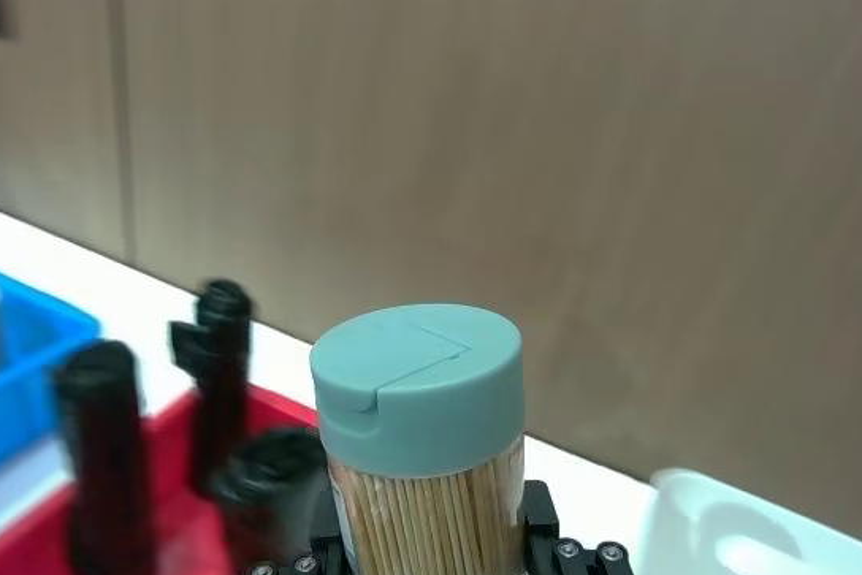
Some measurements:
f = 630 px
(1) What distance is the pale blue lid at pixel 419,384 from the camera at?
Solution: 11.3 cm
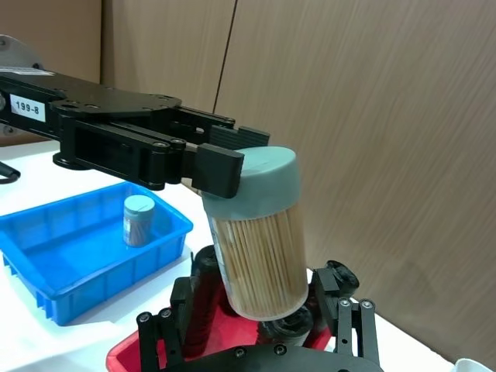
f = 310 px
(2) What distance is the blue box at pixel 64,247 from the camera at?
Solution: 49.7 cm
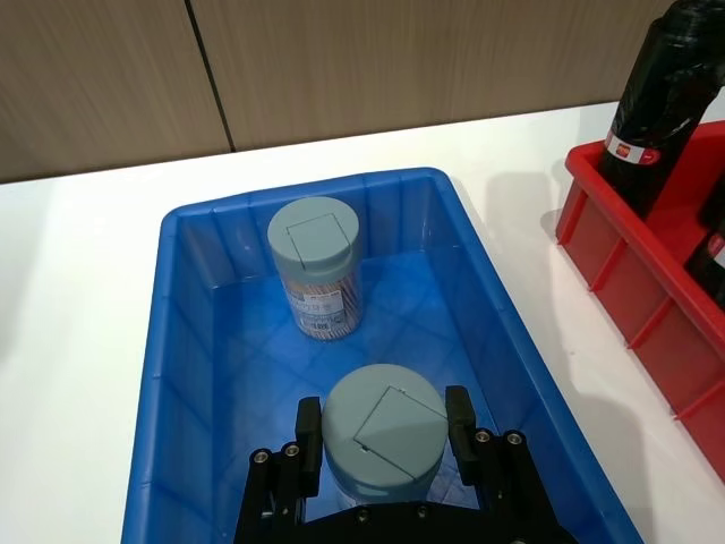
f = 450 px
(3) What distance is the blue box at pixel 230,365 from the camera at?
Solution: 26.6 cm
